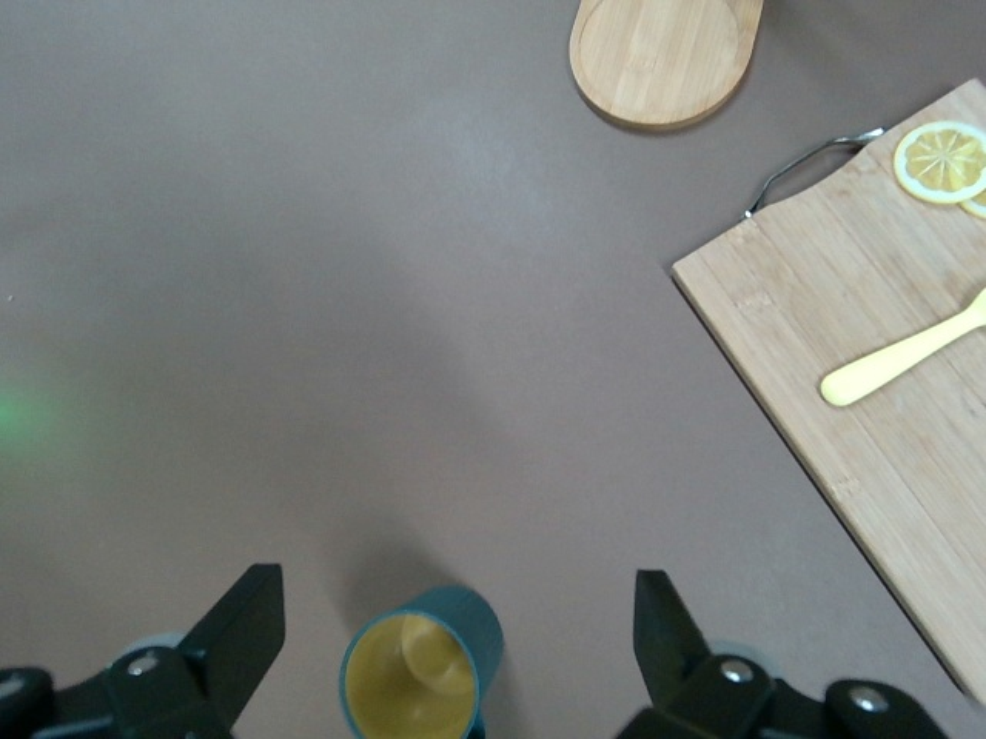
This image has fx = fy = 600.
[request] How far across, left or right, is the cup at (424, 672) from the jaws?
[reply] left: 4.2 centimeters
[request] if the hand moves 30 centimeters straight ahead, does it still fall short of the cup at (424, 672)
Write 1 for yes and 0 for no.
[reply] 0
